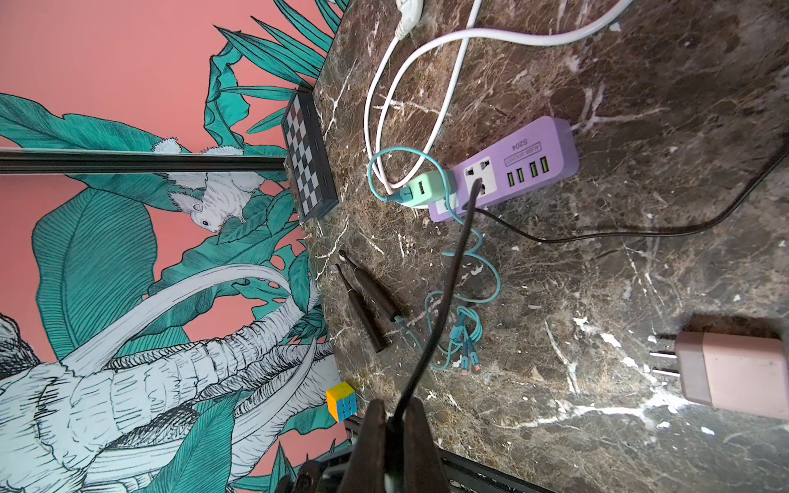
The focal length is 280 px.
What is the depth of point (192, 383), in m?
0.628
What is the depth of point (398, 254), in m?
0.467
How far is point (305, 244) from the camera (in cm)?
86.1
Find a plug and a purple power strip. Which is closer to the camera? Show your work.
Plug: pixel (404, 28), depth: about 35.5 cm
Purple power strip: pixel (532, 158), depth: about 24.3 cm
Depths: 24.3 < 35.5
Closer to the camera: purple power strip
